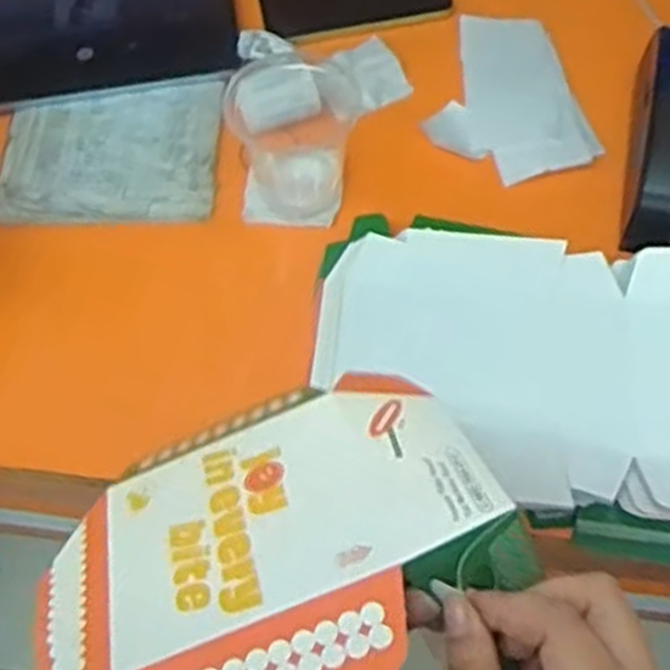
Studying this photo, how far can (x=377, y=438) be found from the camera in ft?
1.335

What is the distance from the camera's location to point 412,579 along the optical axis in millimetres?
352

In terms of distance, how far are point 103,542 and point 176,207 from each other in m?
0.353

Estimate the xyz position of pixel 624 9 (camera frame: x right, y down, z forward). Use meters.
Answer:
(0.231, -0.260, 0.765)

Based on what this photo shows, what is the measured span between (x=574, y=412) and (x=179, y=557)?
12.10 inches

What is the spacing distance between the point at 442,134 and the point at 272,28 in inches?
6.80

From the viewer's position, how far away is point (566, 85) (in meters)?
0.741

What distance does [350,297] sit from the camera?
2.066 feet

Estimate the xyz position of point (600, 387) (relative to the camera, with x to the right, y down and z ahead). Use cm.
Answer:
(16.4, 3.2, 61.1)

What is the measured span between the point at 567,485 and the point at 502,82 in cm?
33.1

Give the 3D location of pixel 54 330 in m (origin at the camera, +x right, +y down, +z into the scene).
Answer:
(-0.206, -0.004, 0.716)

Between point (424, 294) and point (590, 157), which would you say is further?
point (590, 157)

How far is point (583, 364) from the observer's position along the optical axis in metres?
0.616

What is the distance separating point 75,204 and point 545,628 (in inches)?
19.36

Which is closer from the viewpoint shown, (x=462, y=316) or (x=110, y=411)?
(x=462, y=316)

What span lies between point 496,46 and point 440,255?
222 mm

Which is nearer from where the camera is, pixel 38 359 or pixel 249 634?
pixel 249 634

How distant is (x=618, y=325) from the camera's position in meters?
0.622

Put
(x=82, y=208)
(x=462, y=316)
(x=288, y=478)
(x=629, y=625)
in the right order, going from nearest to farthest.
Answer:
1. (x=629, y=625)
2. (x=288, y=478)
3. (x=462, y=316)
4. (x=82, y=208)

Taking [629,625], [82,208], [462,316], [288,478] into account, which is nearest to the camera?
[629,625]

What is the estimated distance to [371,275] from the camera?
634mm

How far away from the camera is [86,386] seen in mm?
725

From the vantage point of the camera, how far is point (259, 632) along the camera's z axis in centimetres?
34.3
